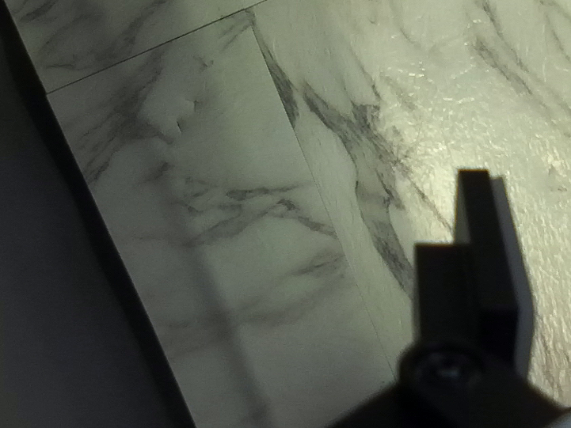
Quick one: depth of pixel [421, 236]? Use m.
0.533 m
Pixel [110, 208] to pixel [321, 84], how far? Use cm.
17.7 cm
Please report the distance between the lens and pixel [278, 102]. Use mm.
542 mm
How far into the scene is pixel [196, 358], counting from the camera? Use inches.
24.1 in
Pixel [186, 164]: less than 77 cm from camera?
yes
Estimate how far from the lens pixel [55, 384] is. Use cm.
55.9 cm
